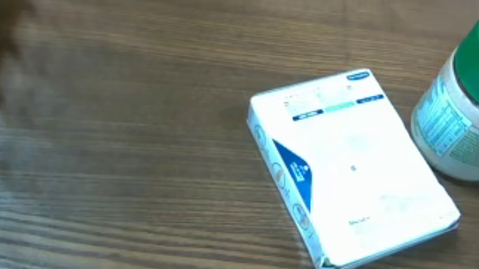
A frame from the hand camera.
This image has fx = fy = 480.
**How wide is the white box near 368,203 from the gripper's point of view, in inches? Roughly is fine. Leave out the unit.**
3

